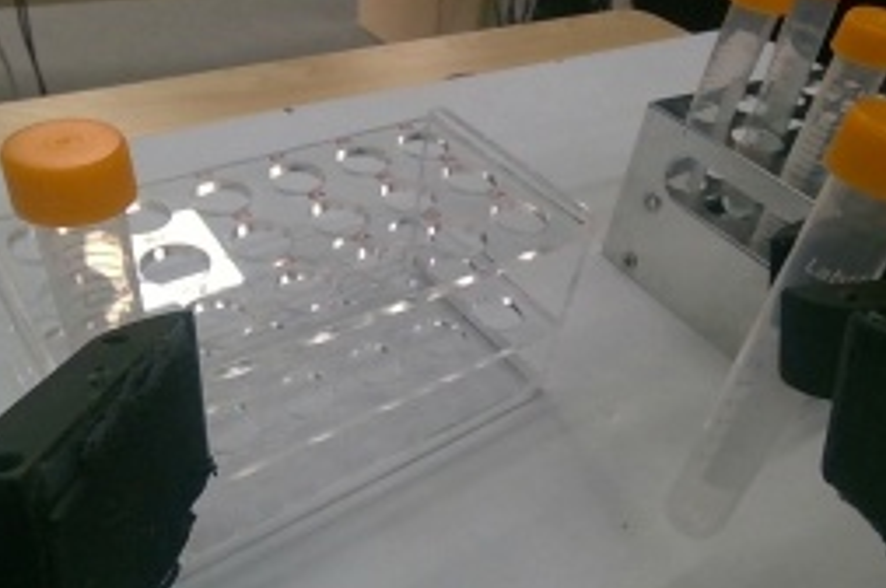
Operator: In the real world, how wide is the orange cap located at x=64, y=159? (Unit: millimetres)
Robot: 20
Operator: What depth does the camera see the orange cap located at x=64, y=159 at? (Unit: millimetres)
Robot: 127
